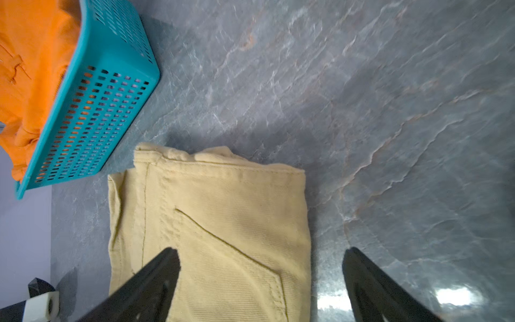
Compute the distance between the fingertips and the basket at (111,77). In centimeters, please. Format: JSON
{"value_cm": 28.2}

